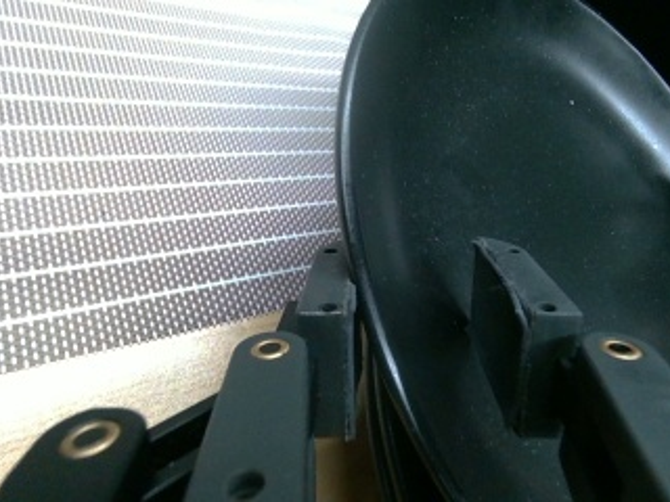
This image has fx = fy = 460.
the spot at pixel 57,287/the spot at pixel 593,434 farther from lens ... The spot at pixel 57,287
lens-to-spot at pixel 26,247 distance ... 125 mm
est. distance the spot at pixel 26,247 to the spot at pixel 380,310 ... 98 mm
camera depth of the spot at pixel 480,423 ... 91 mm
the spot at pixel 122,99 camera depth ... 164 mm
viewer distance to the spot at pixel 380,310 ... 87 mm
